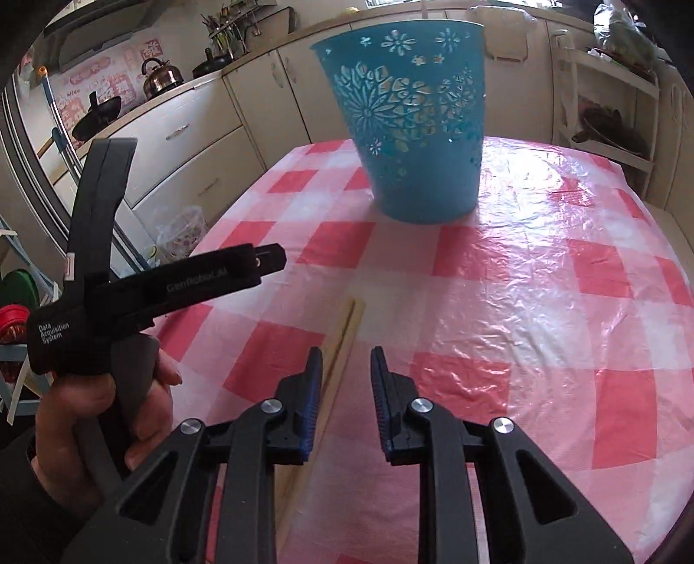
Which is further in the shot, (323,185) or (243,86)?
(243,86)

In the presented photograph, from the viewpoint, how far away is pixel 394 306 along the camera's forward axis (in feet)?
0.544

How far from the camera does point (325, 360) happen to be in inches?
5.96

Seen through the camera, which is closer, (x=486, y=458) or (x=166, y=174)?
(x=486, y=458)

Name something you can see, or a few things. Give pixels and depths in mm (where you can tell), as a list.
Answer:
- black pan (98, 118)
- blue basket (416, 121): 140 mm
- kettle (162, 78)
- long counter (243, 64)
- checked tablecloth (520, 269): 156 mm
- white rack (608, 103)

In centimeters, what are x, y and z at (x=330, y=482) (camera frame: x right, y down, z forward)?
(-0.8, 9.2, 10.4)

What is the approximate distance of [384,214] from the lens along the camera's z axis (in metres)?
0.232

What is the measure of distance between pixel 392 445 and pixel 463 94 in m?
0.189

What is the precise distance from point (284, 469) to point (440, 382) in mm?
92

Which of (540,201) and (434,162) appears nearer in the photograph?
(434,162)

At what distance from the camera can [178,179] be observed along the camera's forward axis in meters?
0.960

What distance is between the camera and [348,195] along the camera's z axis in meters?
0.269

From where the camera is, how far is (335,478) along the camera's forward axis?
10.5cm

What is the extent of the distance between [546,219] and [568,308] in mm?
96

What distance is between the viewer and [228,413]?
0.139m

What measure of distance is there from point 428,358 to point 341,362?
49mm

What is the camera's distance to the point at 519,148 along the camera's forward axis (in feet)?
0.860

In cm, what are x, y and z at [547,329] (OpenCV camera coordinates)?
(11.7, 2.3, 12.3)
